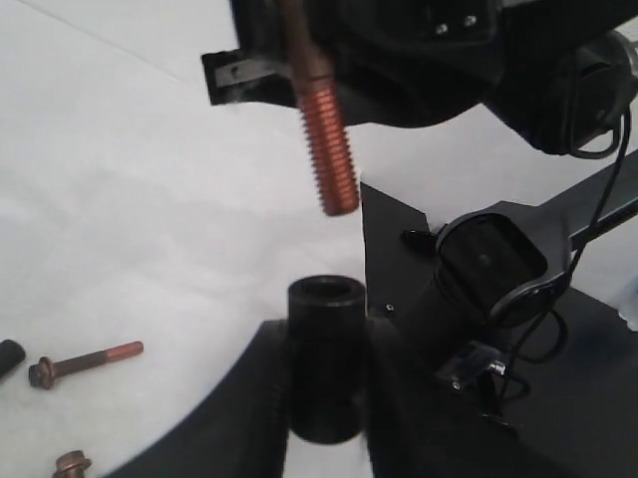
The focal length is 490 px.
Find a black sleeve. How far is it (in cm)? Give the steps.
Pixel: (328, 330)
Edge pixels: (326, 275), (326, 444)
Span in pixels = 444 − 275 = 169 px
Real span ≈ 3.6 cm
Depth = focal length × real span / span in pixels = 490 × 3.6 / 169 = 10.4 cm
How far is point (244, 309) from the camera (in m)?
0.434
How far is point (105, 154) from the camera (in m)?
0.500
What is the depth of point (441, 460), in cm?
6.4
